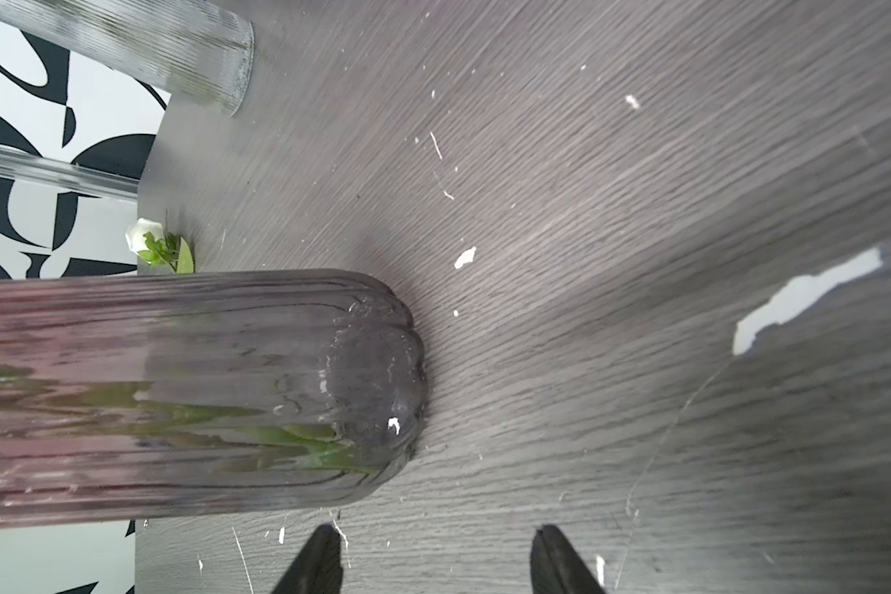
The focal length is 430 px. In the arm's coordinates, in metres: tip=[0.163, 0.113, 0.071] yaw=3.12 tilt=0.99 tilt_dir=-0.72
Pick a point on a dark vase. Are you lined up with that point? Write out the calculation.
Dark vase: at (79, 399)
Spot straight below the gripper: (594, 481)
Error right in the image: about -0.113 m
Error up in the image: about 0.025 m
Image right, in the arm's axes = (cos(yaw), sin(yaw)) = (cos(3.12), sin(3.12)) = (-1.000, 0.022)
Image up, in the arm's axes = (-sin(yaw), cos(yaw)) = (-0.022, -1.000)
Move = error right * image right + error up * image up = -0.113 * (-1.000, 0.022) + 0.025 * (-0.022, -1.000) = (0.112, -0.027) m
Target = tip + move = (0.163, 0.113) + (0.112, -0.027) = (0.275, 0.086) m
Distance to move = sqrt(0.112^2 + (-0.027)^2) = 0.115 m
Lined up (within 0.02 m)? 0.115 >= 0.02, so no
